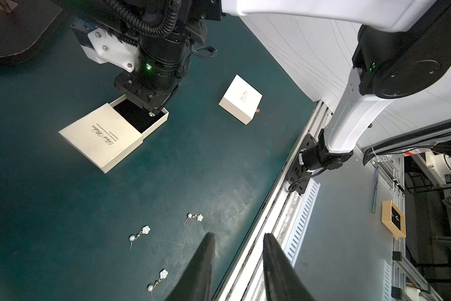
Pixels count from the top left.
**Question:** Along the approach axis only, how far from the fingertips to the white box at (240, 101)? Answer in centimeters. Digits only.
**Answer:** 37.3

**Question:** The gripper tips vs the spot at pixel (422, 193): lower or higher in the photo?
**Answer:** lower

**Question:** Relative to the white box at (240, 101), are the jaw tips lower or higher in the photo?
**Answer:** lower

